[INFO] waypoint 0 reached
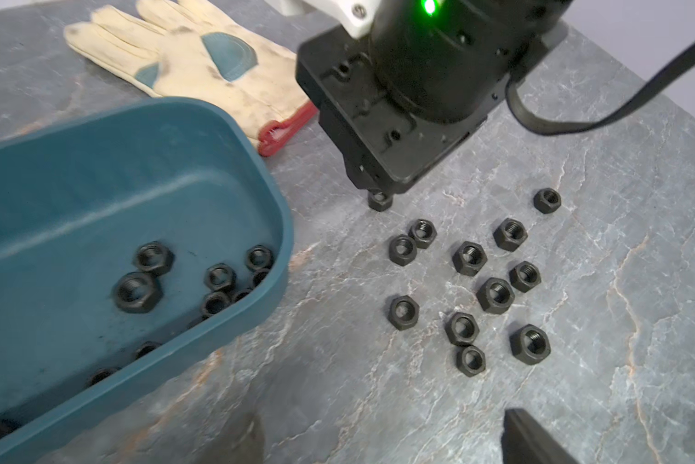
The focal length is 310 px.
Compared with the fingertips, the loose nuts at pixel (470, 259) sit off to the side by 7.8 cm right.
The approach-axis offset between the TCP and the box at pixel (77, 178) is 15.0 cm.
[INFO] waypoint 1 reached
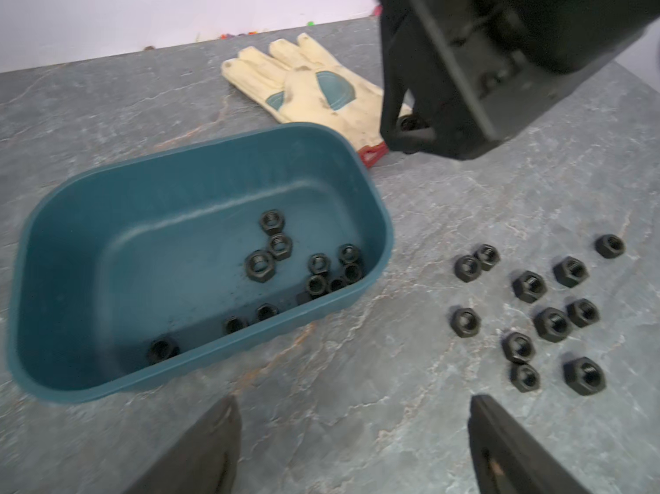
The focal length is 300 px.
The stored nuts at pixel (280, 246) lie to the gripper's left.
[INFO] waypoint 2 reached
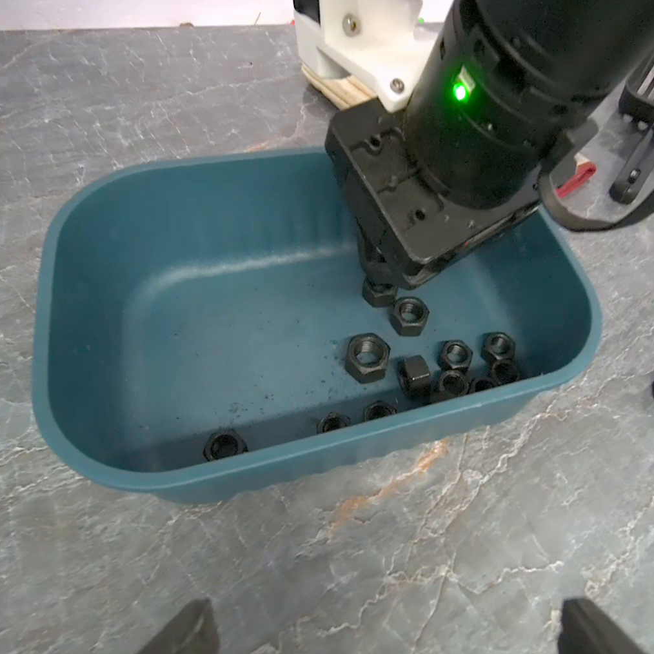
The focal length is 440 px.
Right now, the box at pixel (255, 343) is 18.6 cm from the gripper tips.
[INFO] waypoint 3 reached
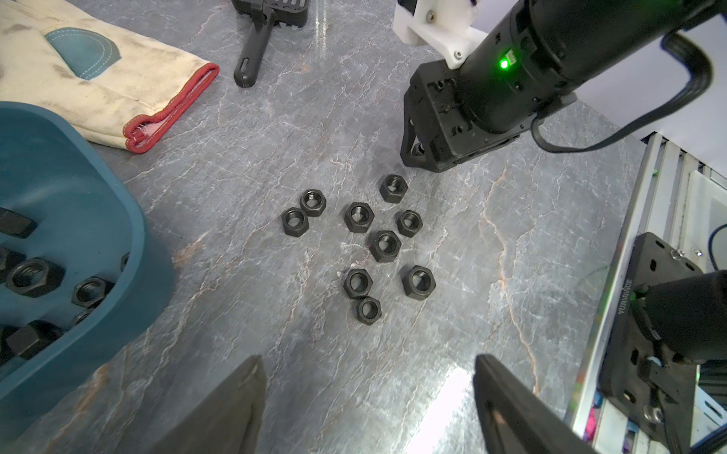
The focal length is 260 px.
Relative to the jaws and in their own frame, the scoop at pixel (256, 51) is 12.6 cm left, 12.1 cm up and 28.3 cm forward.
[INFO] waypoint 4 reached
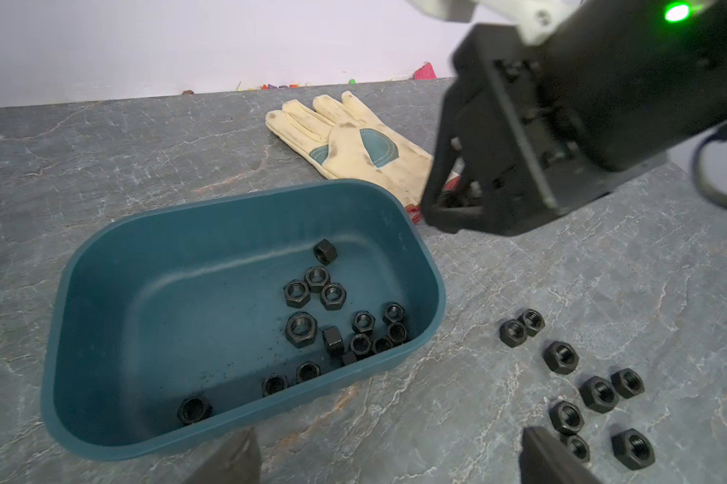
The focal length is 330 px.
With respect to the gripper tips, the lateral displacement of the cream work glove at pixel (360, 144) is 3.1 cm left.
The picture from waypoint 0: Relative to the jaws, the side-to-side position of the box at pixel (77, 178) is 20.9 cm left.
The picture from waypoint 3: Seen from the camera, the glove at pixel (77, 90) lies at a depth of 22.4 cm.
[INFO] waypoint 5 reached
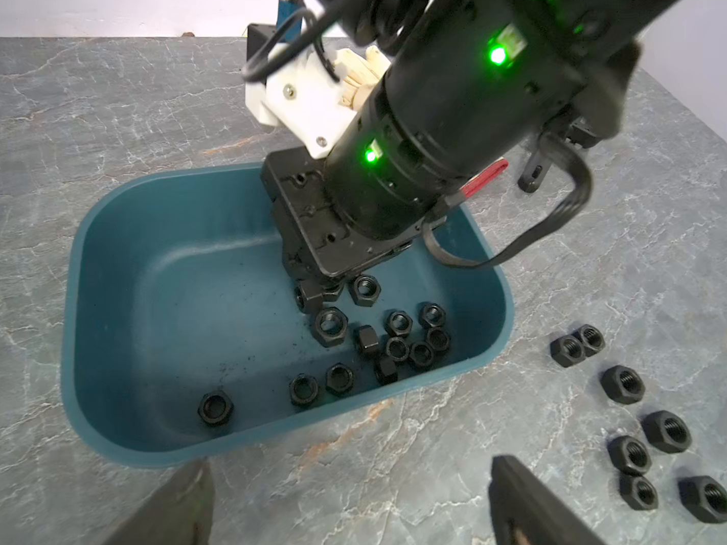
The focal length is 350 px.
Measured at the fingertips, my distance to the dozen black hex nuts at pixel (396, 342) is 16.0 cm.
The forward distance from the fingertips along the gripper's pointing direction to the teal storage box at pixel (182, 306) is 14.9 cm.
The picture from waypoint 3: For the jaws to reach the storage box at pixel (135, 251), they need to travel 12.0 cm left, 1.6 cm up and 5.0 cm forward.
